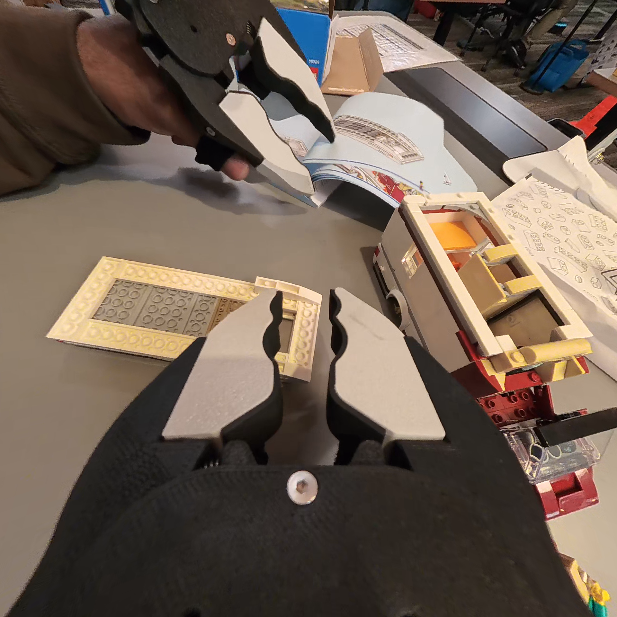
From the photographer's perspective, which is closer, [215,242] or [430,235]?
[430,235]

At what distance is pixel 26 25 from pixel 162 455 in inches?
10.49

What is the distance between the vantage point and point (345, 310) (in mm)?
109

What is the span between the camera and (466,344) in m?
0.131

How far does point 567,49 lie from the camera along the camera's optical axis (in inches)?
98.42

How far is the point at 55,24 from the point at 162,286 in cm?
16.9

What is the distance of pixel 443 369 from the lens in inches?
3.17

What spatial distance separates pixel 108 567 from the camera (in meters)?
0.041

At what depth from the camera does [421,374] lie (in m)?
0.079

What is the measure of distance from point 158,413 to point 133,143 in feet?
0.813

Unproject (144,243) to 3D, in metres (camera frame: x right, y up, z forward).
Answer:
(-0.135, 0.054, 0.213)

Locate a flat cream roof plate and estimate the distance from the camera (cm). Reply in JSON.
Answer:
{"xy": [133, 287], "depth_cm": 17.9}

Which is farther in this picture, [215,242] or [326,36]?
[326,36]

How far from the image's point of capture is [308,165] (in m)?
0.234

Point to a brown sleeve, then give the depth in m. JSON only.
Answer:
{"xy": [40, 100], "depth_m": 0.177}

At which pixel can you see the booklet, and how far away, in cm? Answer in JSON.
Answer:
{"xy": [384, 133], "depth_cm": 24.8}

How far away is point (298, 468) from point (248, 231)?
0.697ft

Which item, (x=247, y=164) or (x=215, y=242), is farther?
(x=215, y=242)

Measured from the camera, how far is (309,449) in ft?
0.509

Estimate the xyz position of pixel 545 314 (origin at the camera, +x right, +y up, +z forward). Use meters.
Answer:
(0.136, -0.003, 0.149)
